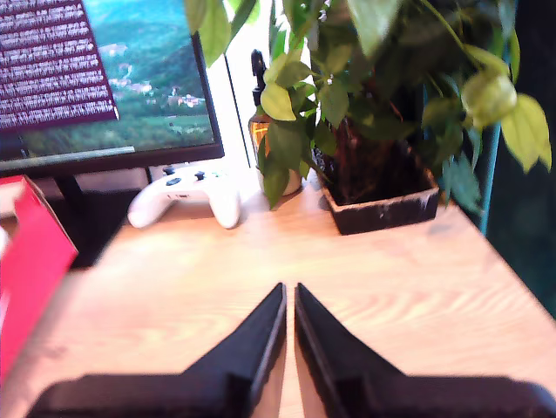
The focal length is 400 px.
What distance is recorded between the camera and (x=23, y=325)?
40.0 cm

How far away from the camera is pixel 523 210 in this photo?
2.008 ft

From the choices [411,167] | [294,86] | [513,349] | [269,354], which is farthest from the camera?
[411,167]

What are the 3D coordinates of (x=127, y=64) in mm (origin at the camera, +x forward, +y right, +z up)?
(404, -152, 146)

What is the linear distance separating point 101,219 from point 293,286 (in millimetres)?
327

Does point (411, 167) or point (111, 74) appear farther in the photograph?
point (411, 167)

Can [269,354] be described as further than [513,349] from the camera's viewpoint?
No

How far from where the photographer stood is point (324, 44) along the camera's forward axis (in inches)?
14.64

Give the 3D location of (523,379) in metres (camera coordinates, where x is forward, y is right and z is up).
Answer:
(0.296, 0.184, -0.128)

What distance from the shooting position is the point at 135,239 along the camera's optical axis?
0.540 meters

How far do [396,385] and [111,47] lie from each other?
42.9cm

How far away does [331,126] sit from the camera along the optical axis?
17.63 inches

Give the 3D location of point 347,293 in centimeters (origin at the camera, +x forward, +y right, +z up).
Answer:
(39.6, 6.9, -8.5)

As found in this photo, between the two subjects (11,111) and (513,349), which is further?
(11,111)

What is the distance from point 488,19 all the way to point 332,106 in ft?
0.502

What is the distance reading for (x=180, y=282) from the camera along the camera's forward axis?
45.2 centimetres

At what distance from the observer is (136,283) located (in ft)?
1.524

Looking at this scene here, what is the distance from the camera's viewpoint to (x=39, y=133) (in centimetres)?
44.4

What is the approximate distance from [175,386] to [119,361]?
36.5 centimetres

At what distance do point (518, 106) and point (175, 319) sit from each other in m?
0.367

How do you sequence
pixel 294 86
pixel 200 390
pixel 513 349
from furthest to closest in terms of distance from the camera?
1. pixel 294 86
2. pixel 513 349
3. pixel 200 390

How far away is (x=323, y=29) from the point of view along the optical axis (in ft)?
1.215
